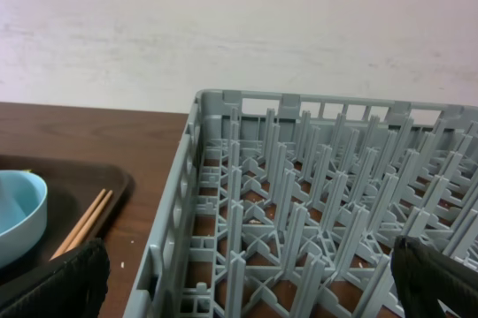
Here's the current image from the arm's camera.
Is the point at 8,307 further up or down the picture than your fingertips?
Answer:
down
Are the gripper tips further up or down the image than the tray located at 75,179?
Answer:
down
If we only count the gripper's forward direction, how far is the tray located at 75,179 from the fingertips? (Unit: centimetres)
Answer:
around 26.5 cm
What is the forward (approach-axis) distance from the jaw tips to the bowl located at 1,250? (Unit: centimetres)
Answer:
around 12.2 cm
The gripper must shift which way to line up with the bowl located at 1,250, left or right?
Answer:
left
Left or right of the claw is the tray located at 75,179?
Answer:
left
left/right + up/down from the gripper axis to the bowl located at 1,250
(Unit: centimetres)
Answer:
21.6 cm left, 10.9 cm down
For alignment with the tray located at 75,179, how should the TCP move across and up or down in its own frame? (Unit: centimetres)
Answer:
22.9 cm left, 11.6 cm down
